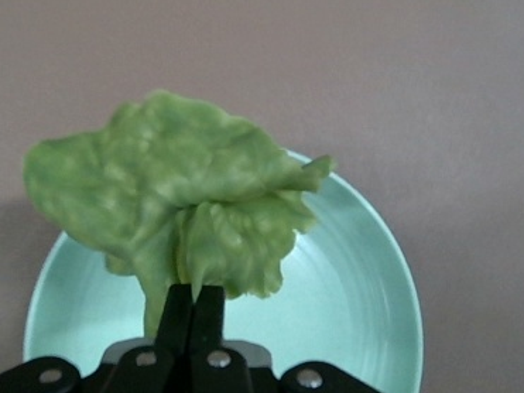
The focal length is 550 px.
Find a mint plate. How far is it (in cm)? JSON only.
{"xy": [353, 297], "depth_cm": 28.9}
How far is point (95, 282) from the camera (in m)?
0.269
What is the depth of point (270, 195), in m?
0.170
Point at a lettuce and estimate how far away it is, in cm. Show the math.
Pixel: (174, 188)
Edge pixels: (144, 99), (233, 297)
Span in pixels = √((233 - 144)² + (297 - 99)²) = 217 px
Actual span ≈ 6.5 cm
Depth = focal length × actual span / span in pixels = 550 × 6.5 / 217 = 16.5 cm
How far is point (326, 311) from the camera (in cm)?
28.8
